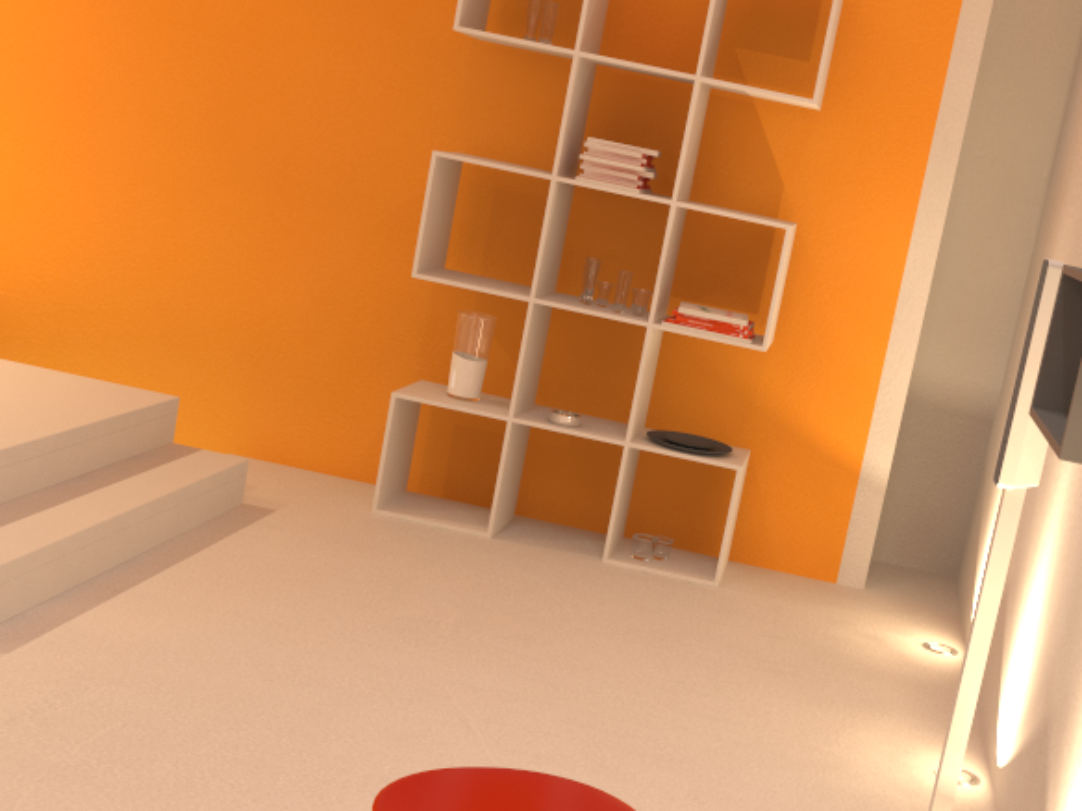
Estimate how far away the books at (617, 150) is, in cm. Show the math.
Edges: (583, 143), (660, 155)
Physical size ~ 25.5 cm
Size in pixels = sqrt((660 - 583)**2 + (155 - 143)**2) = 78 px
Focal length ~ 1640 px
Depth = focal length * physical size / size in pixels = 1640 * 25.5 / 78 = 536.2 cm
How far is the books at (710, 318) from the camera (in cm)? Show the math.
Edges: (674, 311), (751, 325)
Physical size ~ 25.7 cm
Size in pixels = sqrt((751 - 674)**2 + (325 - 311)**2) = 78 px
Depth = focal length * physical size / size in pixels = 1640 * 25.7 / 78 = 540.4 cm
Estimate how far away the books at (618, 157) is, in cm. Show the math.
Edges: (585, 150), (651, 164)
Physical size ~ 22.2 cm
Size in pixels = sqrt((651 - 585)**2 + (164 - 150)**2) = 67 px
Depth = focal length * physical size / size in pixels = 1640 * 22.2 / 67 = 543.4 cm
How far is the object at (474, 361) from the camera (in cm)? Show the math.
Edges: (478, 313), (463, 398)
Physical size ~ 29.3 cm
Size in pixels = sqrt((478 - 463)**2 + (398 - 313)**2) = 86 px
Depth = focal length * physical size / size in pixels = 1640 * 29.3 / 86 = 558.7 cm
